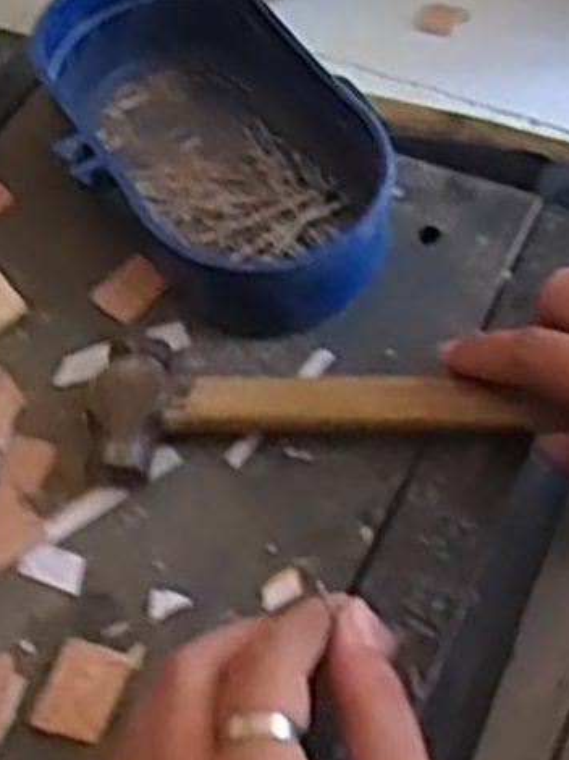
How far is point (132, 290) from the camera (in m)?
0.420
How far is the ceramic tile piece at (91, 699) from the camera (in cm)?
34.1
